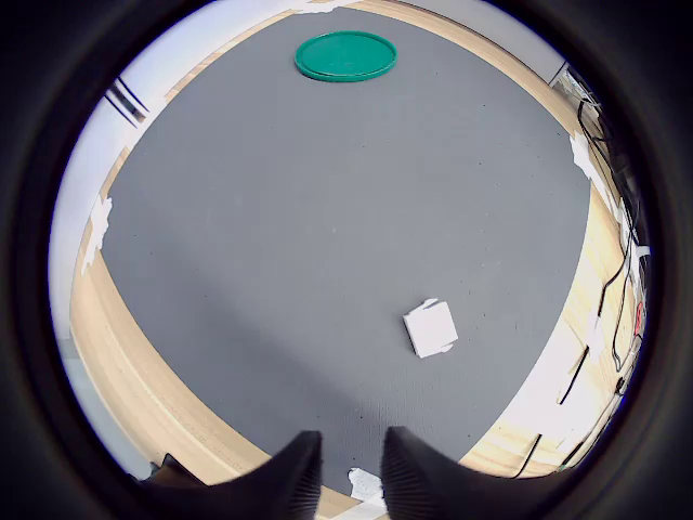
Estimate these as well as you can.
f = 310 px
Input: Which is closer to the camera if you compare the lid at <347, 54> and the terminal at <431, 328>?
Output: The terminal.
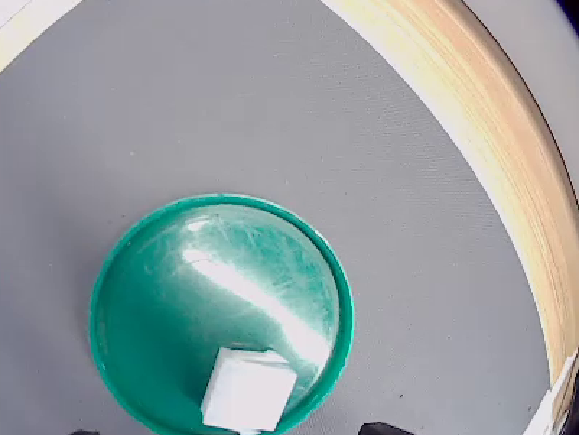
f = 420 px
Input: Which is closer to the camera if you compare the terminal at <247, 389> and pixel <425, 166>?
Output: The terminal at <247, 389>.
